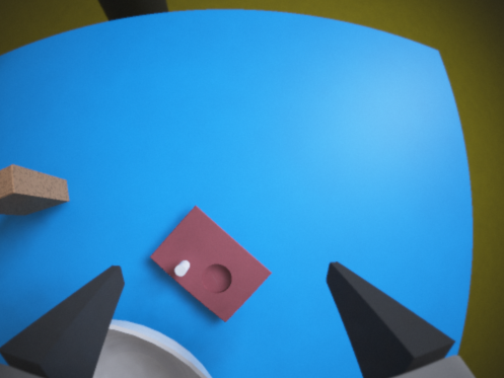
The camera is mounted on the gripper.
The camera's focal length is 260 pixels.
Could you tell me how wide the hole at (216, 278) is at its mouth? 2.1 centimetres
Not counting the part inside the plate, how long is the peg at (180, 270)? 2.1 centimetres
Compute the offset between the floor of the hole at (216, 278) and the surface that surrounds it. 0.5 centimetres
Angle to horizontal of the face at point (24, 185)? 90°
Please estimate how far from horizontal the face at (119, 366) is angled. 0°
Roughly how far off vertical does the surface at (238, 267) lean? 90°
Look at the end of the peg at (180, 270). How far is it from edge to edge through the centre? 0.7 centimetres
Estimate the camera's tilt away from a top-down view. 10°
